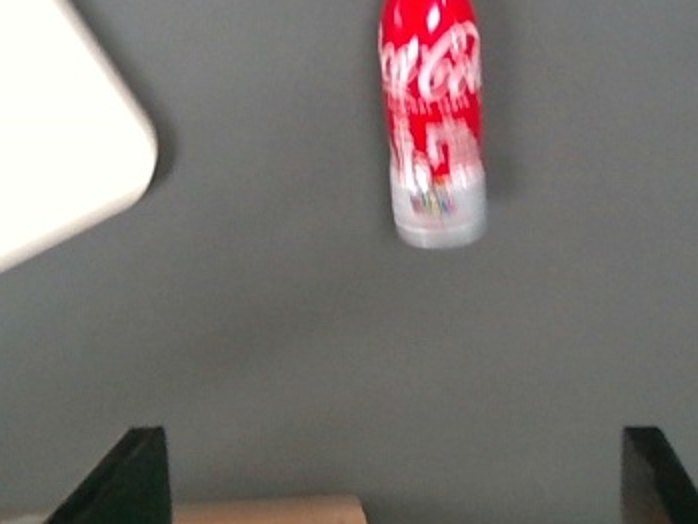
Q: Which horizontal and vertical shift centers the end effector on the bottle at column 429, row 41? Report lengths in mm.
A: right by 6 millimeters / up by 90 millimeters
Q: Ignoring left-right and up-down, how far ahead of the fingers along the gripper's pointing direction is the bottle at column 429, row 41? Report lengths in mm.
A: roughly 232 millimeters
